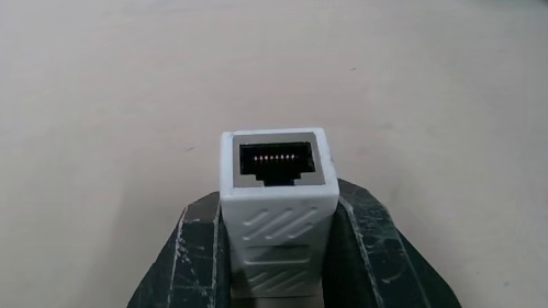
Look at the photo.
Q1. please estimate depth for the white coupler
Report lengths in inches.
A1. 3.0

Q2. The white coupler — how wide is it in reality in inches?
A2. 0.8

